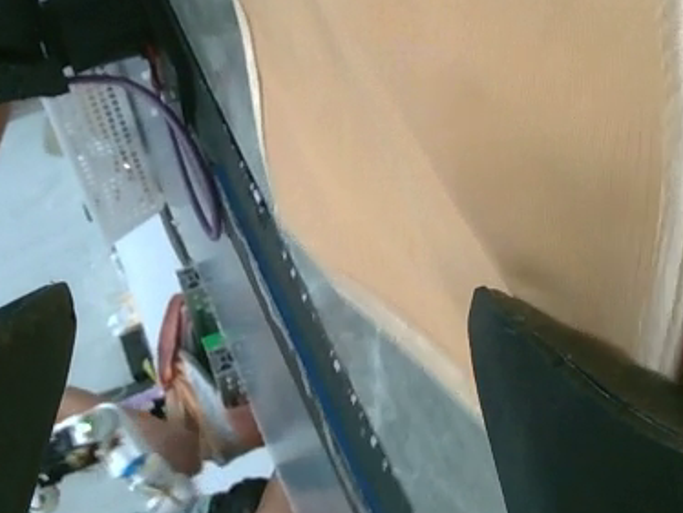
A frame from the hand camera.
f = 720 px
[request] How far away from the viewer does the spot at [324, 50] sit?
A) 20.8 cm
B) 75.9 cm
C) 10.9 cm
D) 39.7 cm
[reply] A)
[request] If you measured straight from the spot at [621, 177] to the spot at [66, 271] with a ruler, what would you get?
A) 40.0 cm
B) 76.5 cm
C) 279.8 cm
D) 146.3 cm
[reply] C)
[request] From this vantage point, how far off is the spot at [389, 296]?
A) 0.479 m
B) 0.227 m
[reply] B)
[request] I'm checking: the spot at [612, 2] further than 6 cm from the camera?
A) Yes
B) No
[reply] A)
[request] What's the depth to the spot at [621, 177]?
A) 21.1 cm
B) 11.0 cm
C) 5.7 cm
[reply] B)
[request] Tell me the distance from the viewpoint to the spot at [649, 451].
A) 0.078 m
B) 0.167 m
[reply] A)
